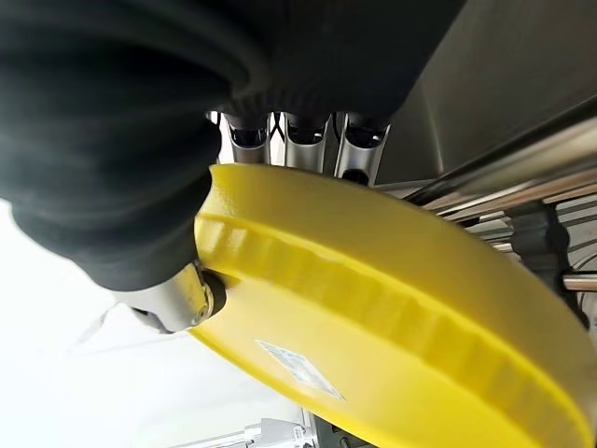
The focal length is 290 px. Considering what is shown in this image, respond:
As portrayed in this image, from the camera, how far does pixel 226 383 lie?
46.8 centimetres

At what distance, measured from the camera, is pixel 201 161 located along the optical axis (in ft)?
0.171

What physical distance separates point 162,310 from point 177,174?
0.038 m

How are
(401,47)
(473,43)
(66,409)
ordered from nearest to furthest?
(401,47) → (473,43) → (66,409)

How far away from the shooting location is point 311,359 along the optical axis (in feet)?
0.411

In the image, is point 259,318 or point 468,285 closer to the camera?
point 468,285

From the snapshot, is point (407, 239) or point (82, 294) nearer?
point (407, 239)

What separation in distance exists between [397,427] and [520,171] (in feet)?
0.431

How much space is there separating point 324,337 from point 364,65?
2.96 inches

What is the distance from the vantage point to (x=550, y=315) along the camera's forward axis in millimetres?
77

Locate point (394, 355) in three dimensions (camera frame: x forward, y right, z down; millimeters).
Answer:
(75, 27, 29)

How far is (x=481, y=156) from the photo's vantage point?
0.380ft

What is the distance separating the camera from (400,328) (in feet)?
0.234

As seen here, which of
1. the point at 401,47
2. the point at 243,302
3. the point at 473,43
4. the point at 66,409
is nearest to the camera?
the point at 401,47

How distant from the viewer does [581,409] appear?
74 mm

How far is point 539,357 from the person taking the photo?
0.231 ft

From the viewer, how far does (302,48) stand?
0.195ft

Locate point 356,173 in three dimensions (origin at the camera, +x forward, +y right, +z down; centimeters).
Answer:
(12.6, 3.0, -2.9)

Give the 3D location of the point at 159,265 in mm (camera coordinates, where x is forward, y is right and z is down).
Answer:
(61, -26, 5)

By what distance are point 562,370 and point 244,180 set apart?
9.9 cm

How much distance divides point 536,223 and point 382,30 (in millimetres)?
98

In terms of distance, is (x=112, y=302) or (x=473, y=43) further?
(x=112, y=302)
